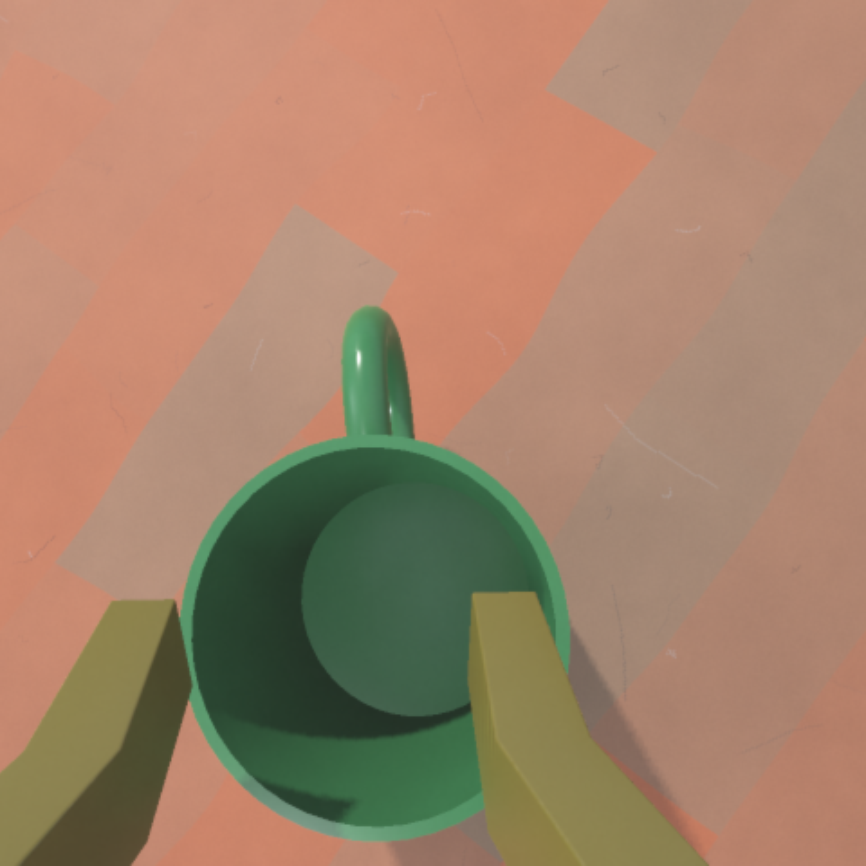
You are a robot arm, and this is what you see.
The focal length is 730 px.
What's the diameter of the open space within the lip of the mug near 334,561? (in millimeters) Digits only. 68
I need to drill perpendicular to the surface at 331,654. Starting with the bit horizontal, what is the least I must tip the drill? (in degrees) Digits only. 89
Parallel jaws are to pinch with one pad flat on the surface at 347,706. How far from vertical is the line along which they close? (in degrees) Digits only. 88
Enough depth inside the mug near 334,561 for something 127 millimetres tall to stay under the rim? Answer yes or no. no
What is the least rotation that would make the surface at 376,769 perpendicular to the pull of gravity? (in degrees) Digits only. 89
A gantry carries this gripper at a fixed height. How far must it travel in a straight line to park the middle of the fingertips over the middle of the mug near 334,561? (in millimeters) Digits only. 3
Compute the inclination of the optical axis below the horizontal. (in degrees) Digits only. 81
